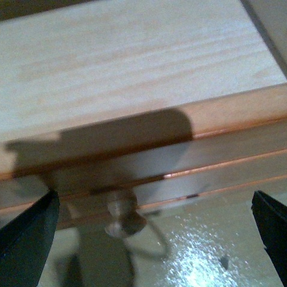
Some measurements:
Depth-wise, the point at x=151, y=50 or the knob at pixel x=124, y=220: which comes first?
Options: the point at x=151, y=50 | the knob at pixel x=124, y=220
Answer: the knob at pixel x=124, y=220
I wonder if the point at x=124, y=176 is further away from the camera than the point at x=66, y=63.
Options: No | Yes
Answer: No
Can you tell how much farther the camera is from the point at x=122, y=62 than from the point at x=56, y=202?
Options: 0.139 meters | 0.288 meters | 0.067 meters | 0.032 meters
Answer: 0.139 meters
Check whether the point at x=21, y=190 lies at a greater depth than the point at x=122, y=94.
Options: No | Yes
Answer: No
